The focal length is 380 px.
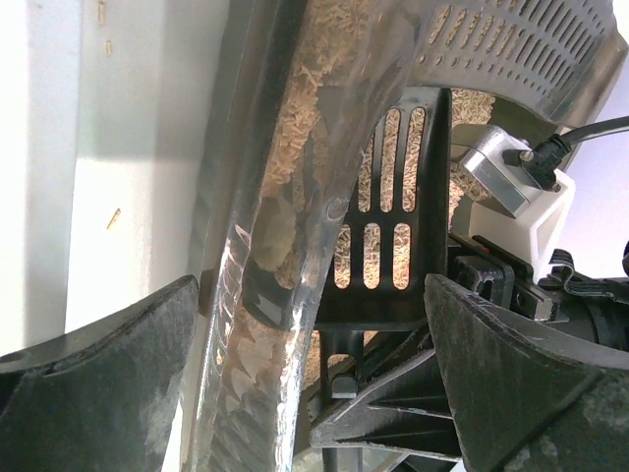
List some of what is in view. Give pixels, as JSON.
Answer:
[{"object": "scoop", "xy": [393, 237]}]

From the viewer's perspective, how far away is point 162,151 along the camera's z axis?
6.41 inches

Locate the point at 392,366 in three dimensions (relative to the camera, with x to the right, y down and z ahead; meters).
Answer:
(0.037, 0.064, 0.188)

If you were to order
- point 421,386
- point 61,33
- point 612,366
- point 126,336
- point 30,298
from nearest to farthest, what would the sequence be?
point 612,366 < point 126,336 < point 61,33 < point 30,298 < point 421,386

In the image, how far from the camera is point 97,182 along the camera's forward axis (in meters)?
0.152

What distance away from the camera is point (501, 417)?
8.9cm

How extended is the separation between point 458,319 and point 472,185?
0.320ft

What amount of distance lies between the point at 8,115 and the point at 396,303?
0.170 m

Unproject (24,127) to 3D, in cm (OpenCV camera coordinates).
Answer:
(-9.8, -3.6, 12.6)

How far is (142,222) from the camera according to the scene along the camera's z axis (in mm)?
174

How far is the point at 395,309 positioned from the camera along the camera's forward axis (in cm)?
18.8

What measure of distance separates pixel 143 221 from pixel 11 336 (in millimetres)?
72

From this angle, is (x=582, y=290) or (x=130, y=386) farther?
(x=582, y=290)

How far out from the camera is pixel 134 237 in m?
0.176

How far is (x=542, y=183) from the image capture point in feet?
0.551

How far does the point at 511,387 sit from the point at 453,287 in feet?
0.146

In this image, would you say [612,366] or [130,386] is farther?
[130,386]

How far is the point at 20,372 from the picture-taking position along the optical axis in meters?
0.061
